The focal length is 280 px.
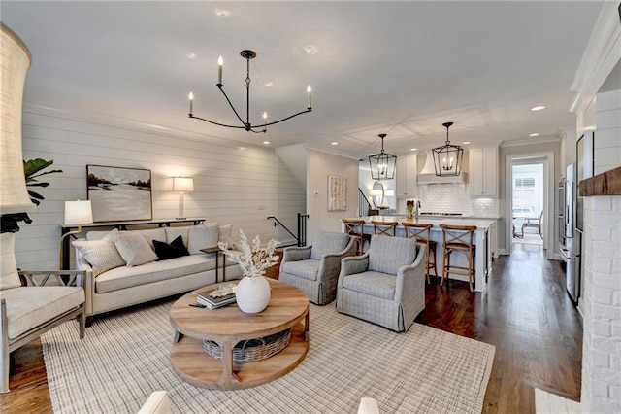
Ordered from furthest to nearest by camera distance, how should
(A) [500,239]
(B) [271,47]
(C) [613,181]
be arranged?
(A) [500,239] → (B) [271,47] → (C) [613,181]

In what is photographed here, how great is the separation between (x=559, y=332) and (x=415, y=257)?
1.46 m

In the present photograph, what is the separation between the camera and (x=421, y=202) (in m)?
7.61

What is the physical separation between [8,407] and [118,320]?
130cm

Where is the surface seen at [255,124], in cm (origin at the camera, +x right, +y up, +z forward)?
(-91, 136, 466)

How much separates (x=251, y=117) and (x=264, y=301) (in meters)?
3.06

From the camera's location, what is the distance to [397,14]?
2.00 meters

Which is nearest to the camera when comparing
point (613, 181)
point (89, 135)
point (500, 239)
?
point (613, 181)

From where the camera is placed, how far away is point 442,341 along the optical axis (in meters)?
2.57

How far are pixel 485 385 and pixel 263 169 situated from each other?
5.92 m

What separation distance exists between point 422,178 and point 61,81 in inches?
278

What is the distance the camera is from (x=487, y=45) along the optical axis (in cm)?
238

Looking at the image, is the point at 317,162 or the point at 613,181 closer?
the point at 613,181

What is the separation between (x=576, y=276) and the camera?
3.40 meters

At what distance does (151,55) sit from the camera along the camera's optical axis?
257cm

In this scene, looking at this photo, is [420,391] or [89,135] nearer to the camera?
[420,391]

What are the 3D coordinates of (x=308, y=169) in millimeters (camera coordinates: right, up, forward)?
(-56, 860, 6469)

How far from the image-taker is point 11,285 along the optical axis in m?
2.47

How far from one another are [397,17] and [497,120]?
3.49 meters

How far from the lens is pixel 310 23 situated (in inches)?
83.1

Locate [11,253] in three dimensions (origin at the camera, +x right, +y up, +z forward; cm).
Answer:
(-280, -43, 262)

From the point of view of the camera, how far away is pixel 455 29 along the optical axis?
217 centimetres

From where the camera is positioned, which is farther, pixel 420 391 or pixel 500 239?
pixel 500 239
